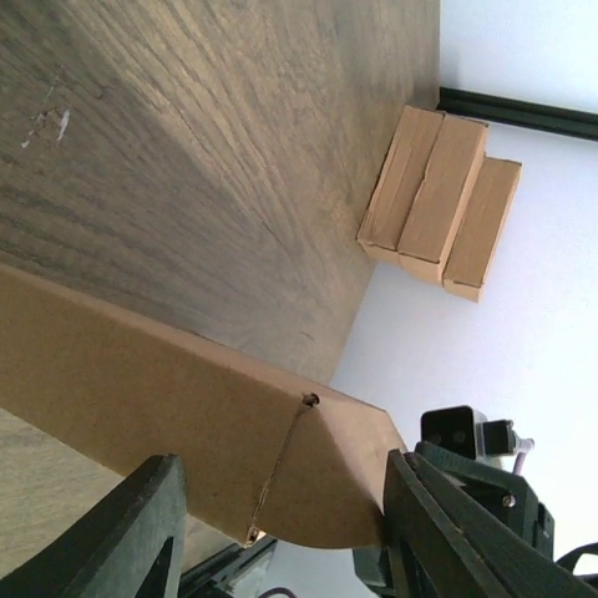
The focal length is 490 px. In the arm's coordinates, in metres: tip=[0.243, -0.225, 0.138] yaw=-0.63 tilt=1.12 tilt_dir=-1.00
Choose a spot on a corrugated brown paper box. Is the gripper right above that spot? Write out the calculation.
Corrugated brown paper box: at (125, 386)
Where the gripper would land: (269, 473)
Offset right in the picture ≈ 0.003 m
Offset up in the picture ≈ 0.003 m
Picture right, in the arm's axes = (cos(yaw), sin(yaw)) = (cos(-0.63), sin(-0.63)) = (0.808, -0.589)
Picture up, in the arm's axes = (-sin(yaw), cos(yaw)) = (0.589, 0.808)
Move = offset right * picture right + offset up * picture up = 0.003 * (0.808, -0.589) + 0.003 * (0.589, 0.808) = (0.004, 0.001) m
New position = tip + move = (0.243, -0.225) + (0.004, 0.001) = (0.247, -0.224) m
Distance to move = sqrt(0.004^2 + 0.001^2) = 0.004 m
Lined up (within 0.02 m)? 0.004 < 0.02, so yes
